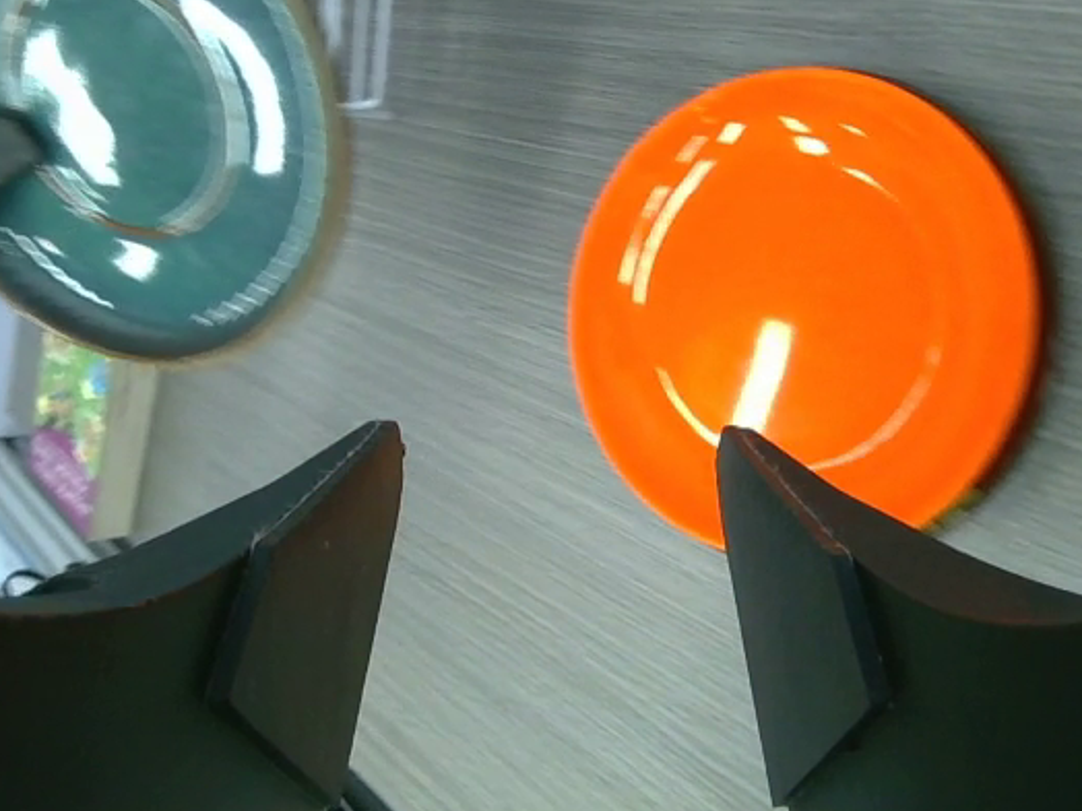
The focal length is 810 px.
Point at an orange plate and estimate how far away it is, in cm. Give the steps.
Pixel: (804, 271)
Edge pixels: (568, 326), (1038, 278)
Size in pixels = sqrt((1038 - 568)**2 + (326 - 278)**2) = 472 px
Physical size ~ 15.0 cm
Distance = focal length * physical size / size in pixels = 810 * 15.0 / 472 = 25.7 cm
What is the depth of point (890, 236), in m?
0.24
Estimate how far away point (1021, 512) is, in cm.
23.2
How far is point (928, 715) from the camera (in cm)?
6.2
